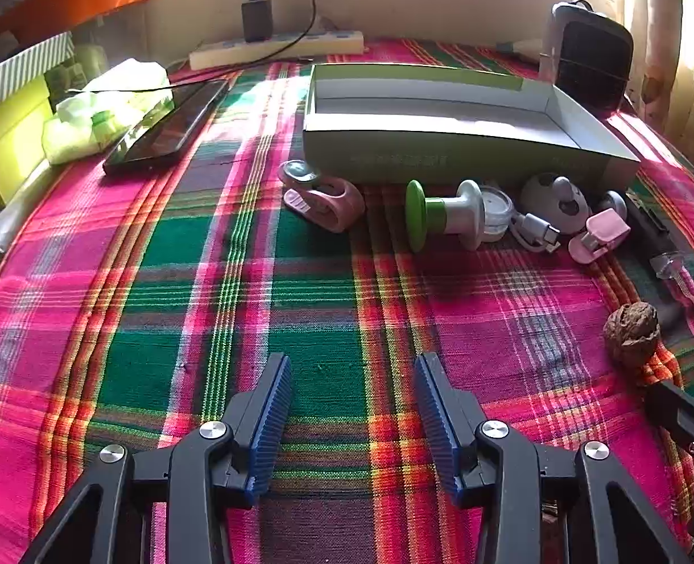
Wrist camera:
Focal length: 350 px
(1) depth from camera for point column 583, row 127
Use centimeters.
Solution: Approx. 23.7 centimeters
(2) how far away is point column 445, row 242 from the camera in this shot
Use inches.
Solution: Approx. 6.7 inches
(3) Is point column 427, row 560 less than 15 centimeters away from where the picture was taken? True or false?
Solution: True
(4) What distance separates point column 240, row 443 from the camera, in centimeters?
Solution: Approx. 7.5 centimeters
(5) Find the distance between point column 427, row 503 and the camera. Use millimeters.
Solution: Approx. 94 millimeters
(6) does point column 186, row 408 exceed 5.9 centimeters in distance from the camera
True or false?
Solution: True
